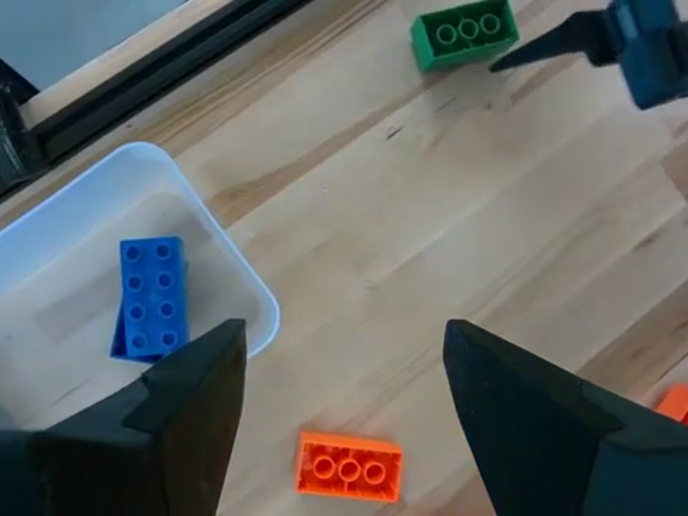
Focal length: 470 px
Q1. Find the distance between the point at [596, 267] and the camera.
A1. About 34.2 centimetres from the camera.

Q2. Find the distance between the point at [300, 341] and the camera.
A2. About 30.1 centimetres from the camera.

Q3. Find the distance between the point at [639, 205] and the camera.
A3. About 35.0 centimetres from the camera.

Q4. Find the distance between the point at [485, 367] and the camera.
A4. About 8.9 centimetres from the camera.

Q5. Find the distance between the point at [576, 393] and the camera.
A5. About 7.4 centimetres from the camera.

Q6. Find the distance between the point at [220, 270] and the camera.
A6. About 29.5 centimetres from the camera.

